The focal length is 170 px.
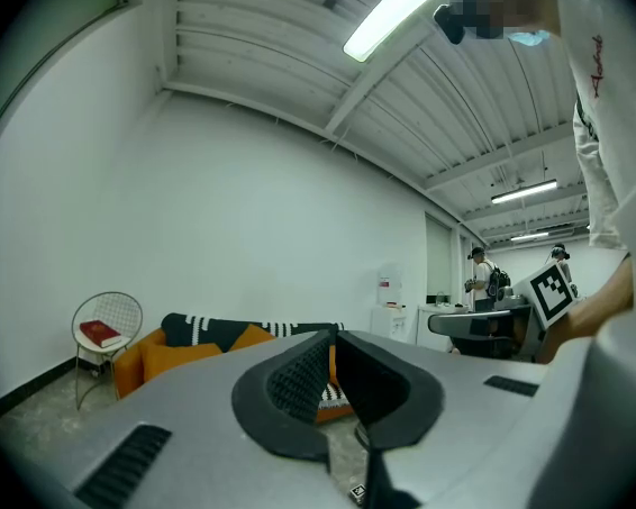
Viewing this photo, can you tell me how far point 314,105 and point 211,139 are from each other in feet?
3.778

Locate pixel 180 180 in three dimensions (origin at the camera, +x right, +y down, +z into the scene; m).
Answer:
(-1.198, -0.617, 1.189)

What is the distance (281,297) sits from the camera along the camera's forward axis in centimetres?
147.0

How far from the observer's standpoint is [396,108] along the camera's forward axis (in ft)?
4.546

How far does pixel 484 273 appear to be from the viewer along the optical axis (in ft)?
5.641

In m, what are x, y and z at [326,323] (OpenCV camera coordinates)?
(0.076, 0.671, 1.611)

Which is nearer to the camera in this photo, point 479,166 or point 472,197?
point 479,166

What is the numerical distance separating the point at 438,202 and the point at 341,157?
2.187 m

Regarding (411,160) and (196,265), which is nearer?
(196,265)

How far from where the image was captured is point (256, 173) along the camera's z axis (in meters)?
1.506

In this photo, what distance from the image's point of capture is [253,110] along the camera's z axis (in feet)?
5.077

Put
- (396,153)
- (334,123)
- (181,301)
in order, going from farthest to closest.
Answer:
1. (396,153)
2. (334,123)
3. (181,301)

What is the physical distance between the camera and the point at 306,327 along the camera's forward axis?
1.469 metres

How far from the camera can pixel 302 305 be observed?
5.059 feet

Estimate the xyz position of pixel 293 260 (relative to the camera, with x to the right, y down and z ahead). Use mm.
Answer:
(-222, 52, 1565)

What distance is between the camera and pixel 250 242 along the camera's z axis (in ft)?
4.643

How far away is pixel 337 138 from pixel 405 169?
122.8 cm

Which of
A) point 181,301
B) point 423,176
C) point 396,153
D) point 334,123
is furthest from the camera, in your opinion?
point 423,176

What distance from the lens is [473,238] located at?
12.542 ft

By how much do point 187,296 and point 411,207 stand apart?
3148mm

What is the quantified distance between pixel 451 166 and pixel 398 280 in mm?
2055

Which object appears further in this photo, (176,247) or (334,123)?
(334,123)

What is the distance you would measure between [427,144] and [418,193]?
1136mm
